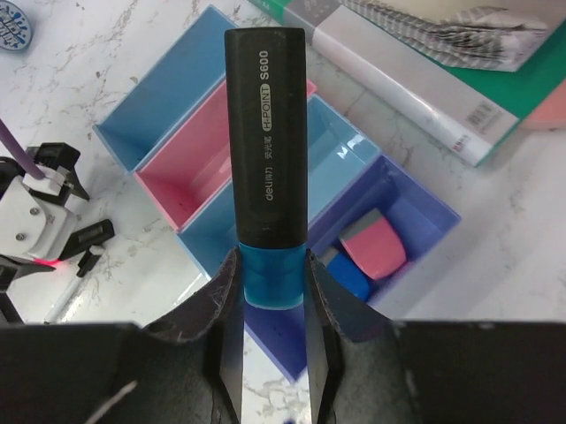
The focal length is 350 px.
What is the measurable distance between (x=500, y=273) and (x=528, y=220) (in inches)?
1.96

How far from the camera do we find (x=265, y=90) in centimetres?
10.2

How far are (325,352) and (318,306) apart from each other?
1.8 centimetres

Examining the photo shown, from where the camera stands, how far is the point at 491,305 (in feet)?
0.928

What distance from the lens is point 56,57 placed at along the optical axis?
47.9 centimetres

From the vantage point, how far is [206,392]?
59 millimetres

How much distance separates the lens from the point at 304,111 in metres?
0.110

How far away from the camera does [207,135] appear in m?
0.341

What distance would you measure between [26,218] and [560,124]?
1.361ft

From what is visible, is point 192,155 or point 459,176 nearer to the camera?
point 459,176

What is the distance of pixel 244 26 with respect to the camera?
0.398 meters

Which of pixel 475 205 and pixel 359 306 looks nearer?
pixel 359 306

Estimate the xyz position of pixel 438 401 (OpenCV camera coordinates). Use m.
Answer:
(0.014, 0.016, 0.030)

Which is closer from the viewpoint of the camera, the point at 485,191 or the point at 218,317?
the point at 218,317

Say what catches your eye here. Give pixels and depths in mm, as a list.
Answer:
- pink eraser (375, 248): 291 mm
- pink tray (180, 172): 355 mm
- light blue tray (340, 146): 337 mm
- black-and-blue highlighter (265, 132): 107 mm
- purple-blue tray (424, 221): 304 mm
- tape roll (13, 22): 474 mm

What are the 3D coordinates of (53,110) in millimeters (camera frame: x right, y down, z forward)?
(-308, -138, 463)

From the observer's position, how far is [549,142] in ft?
0.952

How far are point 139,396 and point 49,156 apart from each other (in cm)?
34.2
